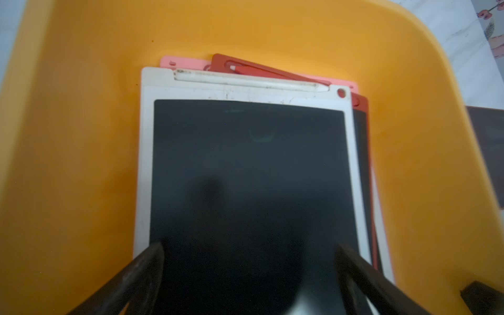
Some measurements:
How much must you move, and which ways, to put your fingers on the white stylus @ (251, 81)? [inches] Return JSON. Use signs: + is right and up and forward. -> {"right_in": 0.0, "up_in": 2.9, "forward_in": 2.6}
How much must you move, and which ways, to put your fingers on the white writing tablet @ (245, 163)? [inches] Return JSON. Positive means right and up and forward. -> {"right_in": -0.1, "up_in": 1.2, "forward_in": 1.4}
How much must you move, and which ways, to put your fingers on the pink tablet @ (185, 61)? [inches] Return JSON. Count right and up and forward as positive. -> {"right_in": -2.1, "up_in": 3.4, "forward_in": 3.8}
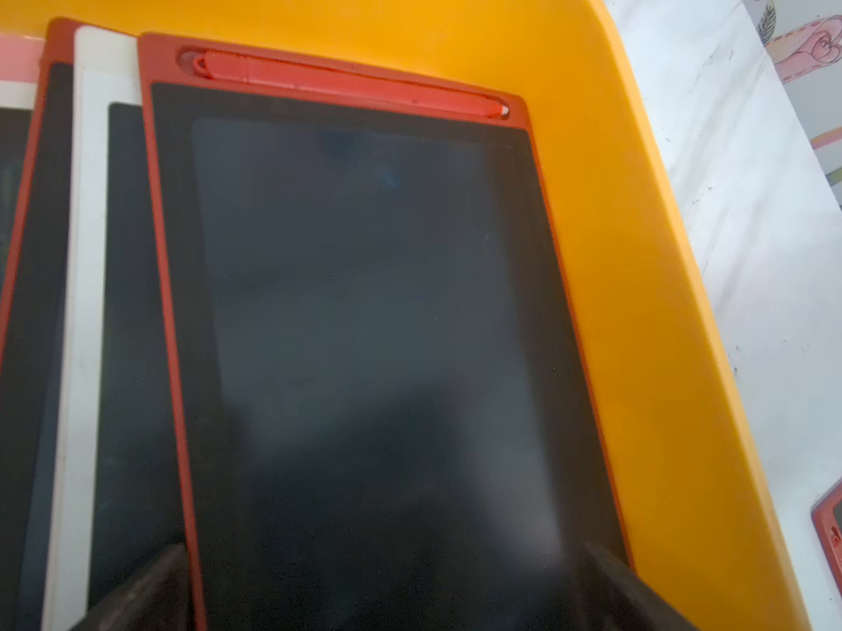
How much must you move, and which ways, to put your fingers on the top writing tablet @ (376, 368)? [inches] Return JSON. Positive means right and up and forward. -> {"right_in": -0.1, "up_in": 1.0, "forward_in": 1.8}
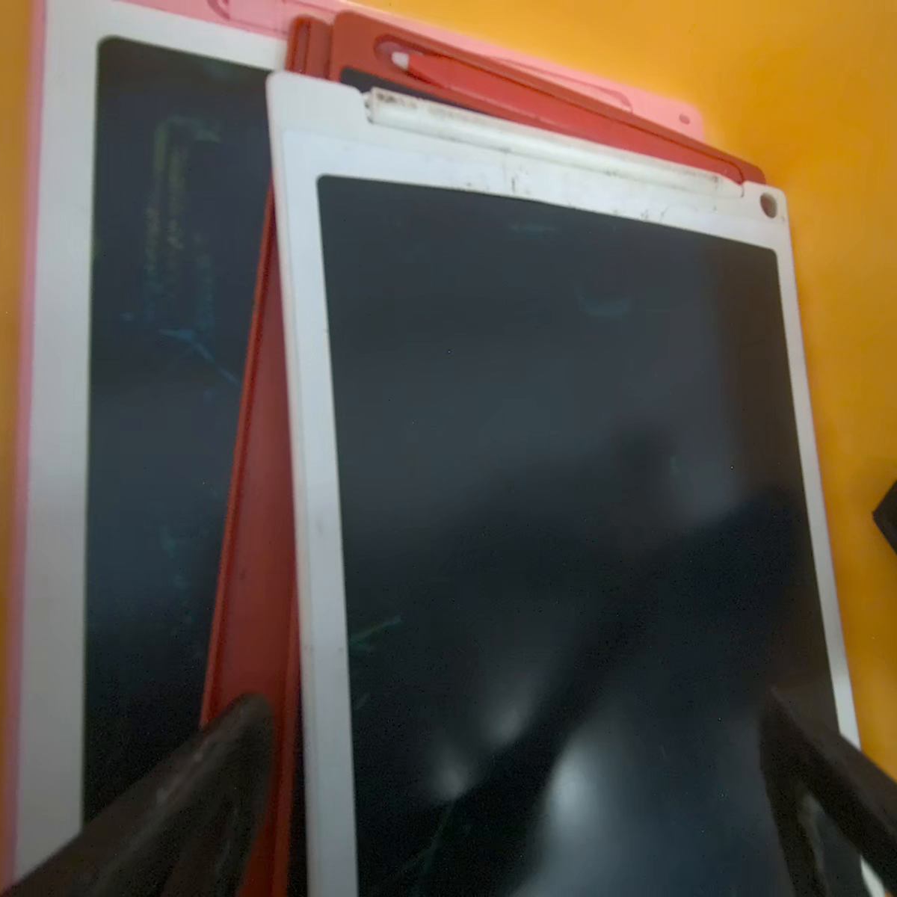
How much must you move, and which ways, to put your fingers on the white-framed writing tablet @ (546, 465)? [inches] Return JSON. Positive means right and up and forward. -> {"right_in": 0.2, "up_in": 1.2, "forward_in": 1.5}
